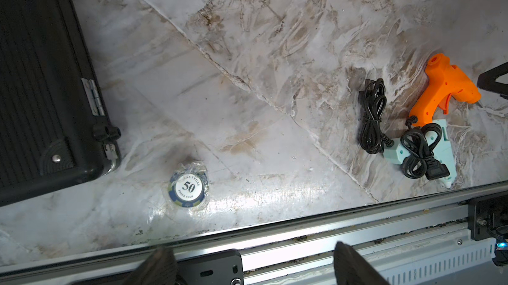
Is the orange gun located at the right of the gripper, in this picture?
Answer: yes
Is the black case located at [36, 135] located at the right of the gripper, in this picture?
Answer: no
Forward distance along the approach axis, fingertips to the orange gun? Round it.
Answer: 25 cm
